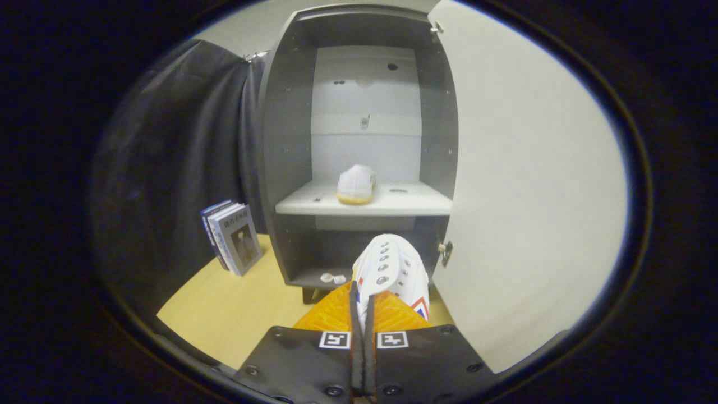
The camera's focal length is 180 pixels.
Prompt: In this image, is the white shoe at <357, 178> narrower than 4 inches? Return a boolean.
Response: True

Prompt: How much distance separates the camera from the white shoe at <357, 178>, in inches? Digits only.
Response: 11.9

